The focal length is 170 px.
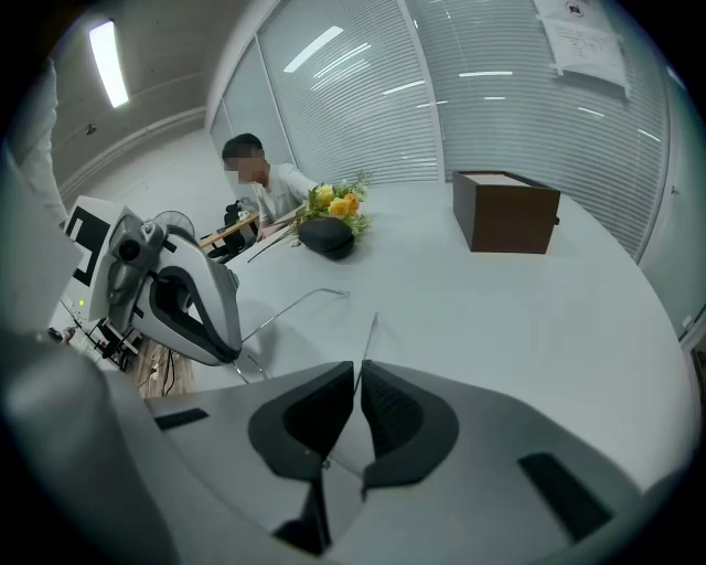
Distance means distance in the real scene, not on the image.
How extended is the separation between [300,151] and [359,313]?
139.3 centimetres

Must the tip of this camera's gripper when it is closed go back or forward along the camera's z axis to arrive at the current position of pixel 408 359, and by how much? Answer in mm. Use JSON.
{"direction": "forward", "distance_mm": 24}

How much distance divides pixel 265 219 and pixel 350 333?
1.122m

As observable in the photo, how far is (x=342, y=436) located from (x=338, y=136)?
121.3 cm

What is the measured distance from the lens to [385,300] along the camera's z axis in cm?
19.1

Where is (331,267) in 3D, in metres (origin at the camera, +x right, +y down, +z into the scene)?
(-0.045, -0.024, 0.279)

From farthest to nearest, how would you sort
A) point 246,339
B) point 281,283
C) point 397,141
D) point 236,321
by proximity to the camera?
point 397,141
point 281,283
point 246,339
point 236,321

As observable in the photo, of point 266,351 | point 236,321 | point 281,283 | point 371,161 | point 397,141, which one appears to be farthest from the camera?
point 371,161

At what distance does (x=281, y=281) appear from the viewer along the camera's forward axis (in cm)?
28.4

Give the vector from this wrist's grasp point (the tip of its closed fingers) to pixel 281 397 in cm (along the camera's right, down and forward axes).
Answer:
(-2.3, -0.7, -5.1)

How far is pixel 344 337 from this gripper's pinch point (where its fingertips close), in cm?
5.9

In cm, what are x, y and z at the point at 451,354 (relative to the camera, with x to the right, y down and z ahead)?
(7.8, 6.1, 12.3)

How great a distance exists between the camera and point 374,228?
14.61 inches

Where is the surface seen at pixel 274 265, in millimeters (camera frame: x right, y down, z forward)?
(-187, -36, 350)

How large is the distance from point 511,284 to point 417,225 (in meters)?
0.222

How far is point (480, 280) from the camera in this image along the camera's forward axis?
176mm

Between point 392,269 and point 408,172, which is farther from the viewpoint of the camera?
point 408,172

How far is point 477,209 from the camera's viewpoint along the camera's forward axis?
18.3 centimetres

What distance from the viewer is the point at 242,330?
0.208m

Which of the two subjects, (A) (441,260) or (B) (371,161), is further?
(B) (371,161)

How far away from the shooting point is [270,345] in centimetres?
17.7

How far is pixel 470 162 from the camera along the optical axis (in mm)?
546

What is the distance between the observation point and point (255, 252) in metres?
0.466

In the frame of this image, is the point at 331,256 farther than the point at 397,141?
No

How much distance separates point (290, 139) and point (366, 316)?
1.498 m

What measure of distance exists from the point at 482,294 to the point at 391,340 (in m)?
0.115

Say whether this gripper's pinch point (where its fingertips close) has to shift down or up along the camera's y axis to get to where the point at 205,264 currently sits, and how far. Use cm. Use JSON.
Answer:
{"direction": "up", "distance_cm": 6.7}
